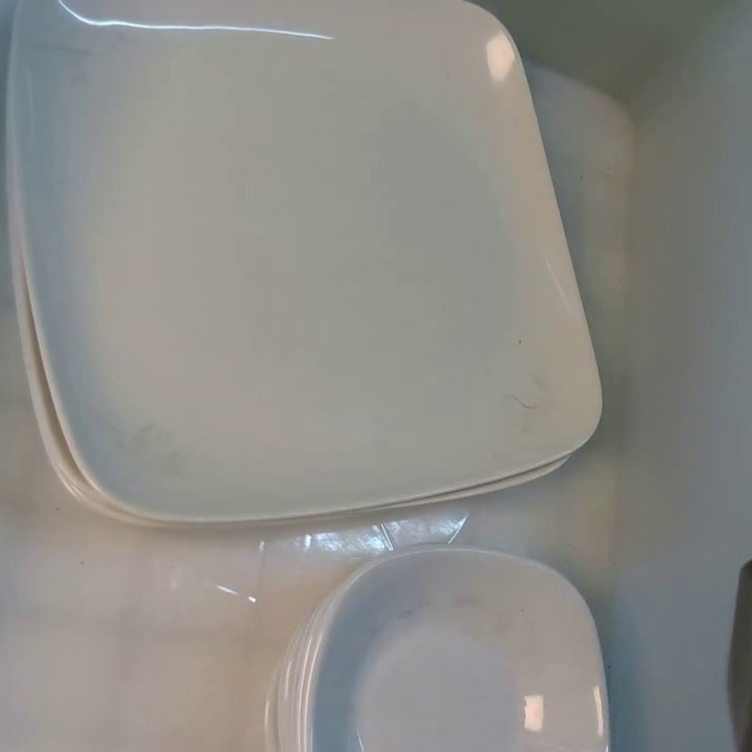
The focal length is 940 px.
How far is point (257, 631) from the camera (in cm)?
38.3
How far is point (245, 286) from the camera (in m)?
0.399
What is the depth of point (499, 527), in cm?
44.7
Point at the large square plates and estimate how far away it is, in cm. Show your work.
Pixel: (298, 262)
Opposite edges: (15, 269), (563, 233)
Size in the image = sqrt((563 - 15)**2 + (269 - 233)**2) = 549 px
True size ~ 24.3 cm
Distance from the camera = focal length * true size / size in the image = 940 * 24.3 / 549 = 41.6 cm
